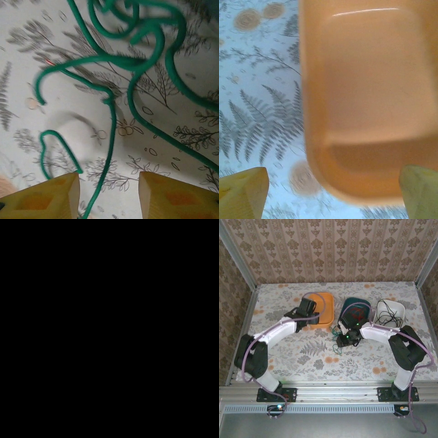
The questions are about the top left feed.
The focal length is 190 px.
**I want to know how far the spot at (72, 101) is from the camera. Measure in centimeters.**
11.3 cm

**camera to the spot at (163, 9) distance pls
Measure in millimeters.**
88 mm

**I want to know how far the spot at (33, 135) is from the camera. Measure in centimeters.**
12.8 cm

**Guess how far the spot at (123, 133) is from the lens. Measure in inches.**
4.2 in

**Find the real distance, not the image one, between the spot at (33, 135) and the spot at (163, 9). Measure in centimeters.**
10.9 cm

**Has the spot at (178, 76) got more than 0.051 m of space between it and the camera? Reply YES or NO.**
YES

